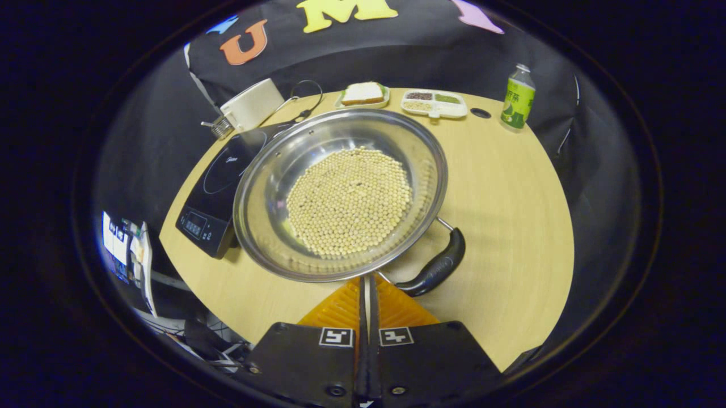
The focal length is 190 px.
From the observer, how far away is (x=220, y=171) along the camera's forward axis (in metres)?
0.31

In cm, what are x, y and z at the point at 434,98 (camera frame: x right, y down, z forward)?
(18.1, -32.6, 36.9)

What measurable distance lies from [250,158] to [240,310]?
32.2 cm

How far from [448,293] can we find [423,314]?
108mm

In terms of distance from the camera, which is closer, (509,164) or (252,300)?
(252,300)

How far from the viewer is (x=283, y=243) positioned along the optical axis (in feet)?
0.65

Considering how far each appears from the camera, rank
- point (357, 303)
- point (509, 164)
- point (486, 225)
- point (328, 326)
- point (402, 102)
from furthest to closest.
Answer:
point (402, 102), point (509, 164), point (486, 225), point (357, 303), point (328, 326)

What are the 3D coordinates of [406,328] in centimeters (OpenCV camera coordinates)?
(1.9, 6.3, 6.6)

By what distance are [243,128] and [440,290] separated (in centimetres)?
71.9

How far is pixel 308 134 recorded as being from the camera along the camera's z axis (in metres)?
0.25

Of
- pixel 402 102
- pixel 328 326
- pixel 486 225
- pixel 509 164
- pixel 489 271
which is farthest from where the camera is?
pixel 402 102

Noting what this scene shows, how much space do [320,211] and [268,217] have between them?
0.07m

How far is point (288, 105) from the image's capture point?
0.57 metres

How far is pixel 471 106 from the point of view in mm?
351

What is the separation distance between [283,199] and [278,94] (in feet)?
2.06

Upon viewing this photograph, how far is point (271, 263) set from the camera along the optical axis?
15.5 centimetres

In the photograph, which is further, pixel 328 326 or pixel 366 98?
pixel 366 98

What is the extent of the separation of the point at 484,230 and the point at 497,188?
8.3 centimetres

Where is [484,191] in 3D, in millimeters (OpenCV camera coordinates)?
(174, -29, 224)

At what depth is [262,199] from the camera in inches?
8.77

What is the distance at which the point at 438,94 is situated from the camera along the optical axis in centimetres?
38.1

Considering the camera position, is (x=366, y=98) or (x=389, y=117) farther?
(x=366, y=98)

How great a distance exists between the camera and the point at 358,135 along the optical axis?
0.25 m
